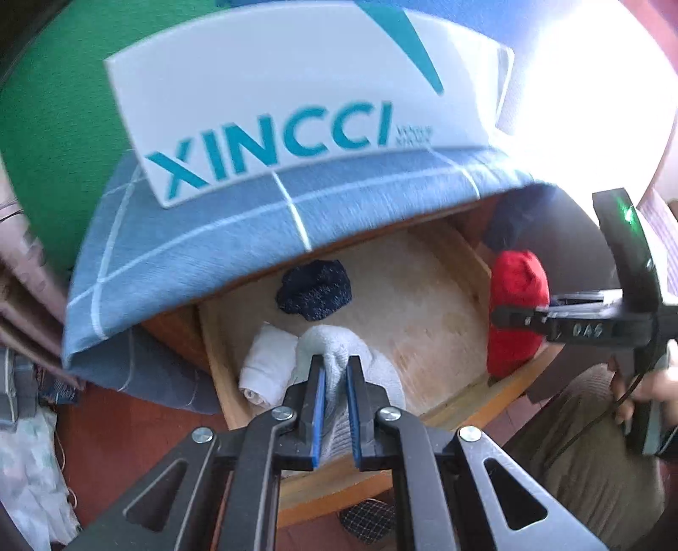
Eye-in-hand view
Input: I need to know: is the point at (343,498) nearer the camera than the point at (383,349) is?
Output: Yes
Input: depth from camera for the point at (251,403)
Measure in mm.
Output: 274 millimeters
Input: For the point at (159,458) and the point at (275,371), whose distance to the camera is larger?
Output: The point at (159,458)
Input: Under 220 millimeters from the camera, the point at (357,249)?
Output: No
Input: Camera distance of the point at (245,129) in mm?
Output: 124 millimeters
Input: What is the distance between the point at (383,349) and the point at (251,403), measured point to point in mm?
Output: 174 millimeters
